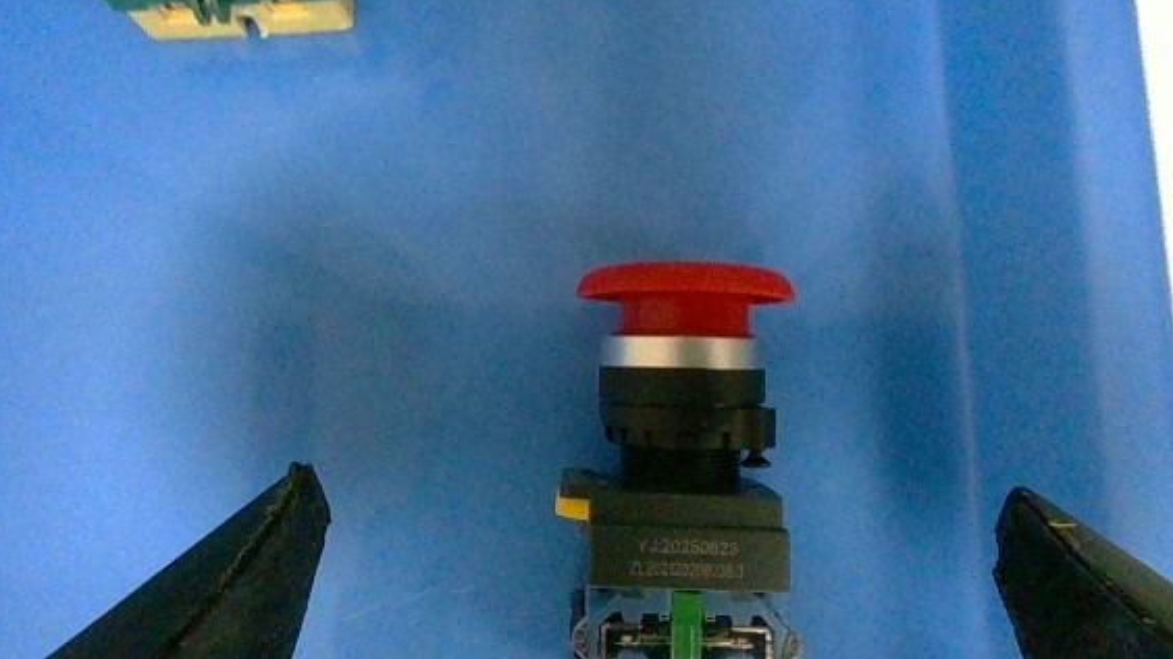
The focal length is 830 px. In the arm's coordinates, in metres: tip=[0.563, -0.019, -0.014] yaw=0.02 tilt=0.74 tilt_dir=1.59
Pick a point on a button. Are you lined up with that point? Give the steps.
Button: at (681, 524)
Going straight down, the gripper lands at: (626, 483)
Gap right in the image ~ 0.009 m
Gap up in the image ~ -0.006 m
Image right, in the arm's axes = (cos(yaw), sin(yaw)) = (cos(0.02), sin(0.02)) = (1.000, 0.020)
Image up, in the arm's axes = (-sin(yaw), cos(yaw)) = (-0.020, 1.000)
Move = gap right * image right + gap up * image up = 0.009 * (1.000, 0.020) + (-0.006) * (-0.020, 1.000) = (0.009, -0.006) m
Goal = tip + move = (0.563, -0.019) + (0.009, -0.006) = (0.572, -0.025) m
Length of the move = sqrt(0.009**2 + (-0.006)**2) = 0.011 m
Lined up (within 0.02 m)? 0.011 < 0.02, so yes
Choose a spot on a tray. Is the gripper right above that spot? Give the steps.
Tray: at (427, 312)
Going straight down, the gripper lands at: (626, 483)
Gap right in the image ~ -0.038 m
Gap up in the image ~ 0.034 m
Image right, in the arm's axes = (cos(yaw), sin(yaw)) = (cos(0.02), sin(0.02)) = (1.000, 0.020)
Image up, in the arm's axes = (-sin(yaw), cos(yaw)) = (-0.020, 1.000)
Move = gap right * image right + gap up * image up = -0.038 * (1.000, 0.020) + 0.034 * (-0.020, 1.000) = (-0.039, 0.033) m
Goal = tip + move = (0.563, -0.019) + (-0.039, 0.033) = (0.524, 0.014) m
Length of the move = sqrt((-0.039)**2 + 0.033**2) = 0.051 m
Lined up (within 0.02 m)? 0.051 >= 0.02, so no
